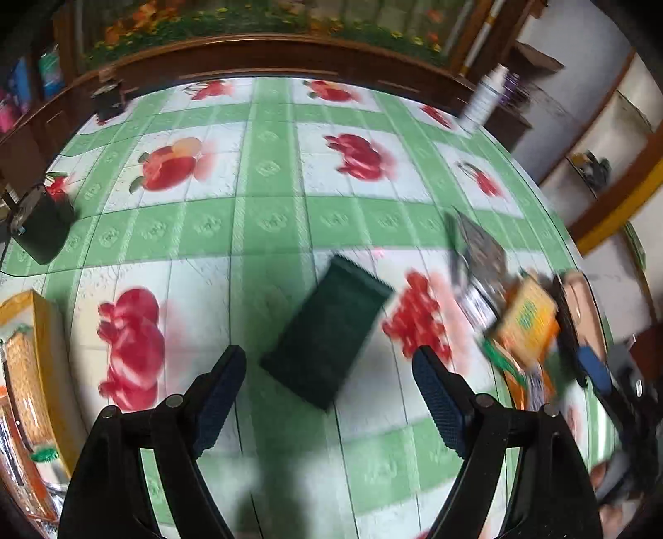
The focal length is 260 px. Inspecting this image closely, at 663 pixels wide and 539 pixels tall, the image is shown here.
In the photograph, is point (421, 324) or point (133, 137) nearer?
point (421, 324)

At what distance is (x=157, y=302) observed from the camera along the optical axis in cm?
15.0

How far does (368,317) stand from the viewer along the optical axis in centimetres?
17.9

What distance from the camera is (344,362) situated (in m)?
0.161

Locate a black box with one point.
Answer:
(41, 232)

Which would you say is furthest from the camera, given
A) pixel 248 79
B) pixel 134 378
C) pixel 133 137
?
pixel 248 79

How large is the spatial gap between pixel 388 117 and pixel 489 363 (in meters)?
0.365

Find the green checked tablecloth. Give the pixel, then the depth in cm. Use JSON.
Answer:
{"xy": [269, 224], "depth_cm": 19.8}

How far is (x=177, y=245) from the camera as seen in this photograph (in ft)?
0.566

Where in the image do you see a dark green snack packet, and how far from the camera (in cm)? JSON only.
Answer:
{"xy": [327, 336], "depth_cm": 16.7}

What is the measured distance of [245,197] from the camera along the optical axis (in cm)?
20.6

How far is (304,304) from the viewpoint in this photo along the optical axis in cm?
17.4

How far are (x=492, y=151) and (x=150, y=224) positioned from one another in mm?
567

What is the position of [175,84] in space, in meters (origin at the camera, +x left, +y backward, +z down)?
(0.280, -0.295, -0.351)

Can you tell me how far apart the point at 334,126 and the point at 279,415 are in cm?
32.0

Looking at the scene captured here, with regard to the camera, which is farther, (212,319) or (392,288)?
(392,288)

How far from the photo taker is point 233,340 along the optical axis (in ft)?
0.501

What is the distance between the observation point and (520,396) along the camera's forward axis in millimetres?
161

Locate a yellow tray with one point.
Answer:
[45,331]

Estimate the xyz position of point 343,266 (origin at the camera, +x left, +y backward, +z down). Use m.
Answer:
(-0.011, -0.194, -0.009)

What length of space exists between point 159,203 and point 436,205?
0.281 meters
